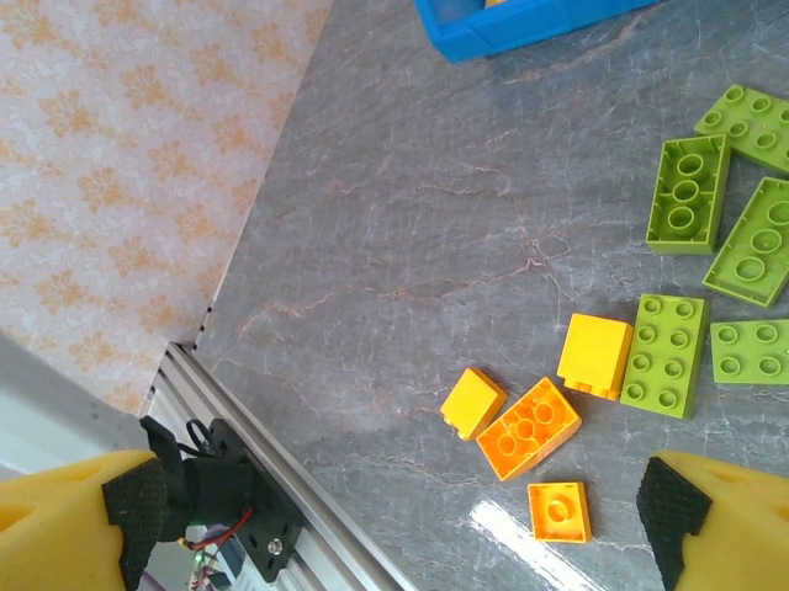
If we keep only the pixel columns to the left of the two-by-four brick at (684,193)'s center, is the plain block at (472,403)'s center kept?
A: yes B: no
A
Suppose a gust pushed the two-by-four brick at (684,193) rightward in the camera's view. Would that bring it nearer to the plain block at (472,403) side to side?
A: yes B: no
B
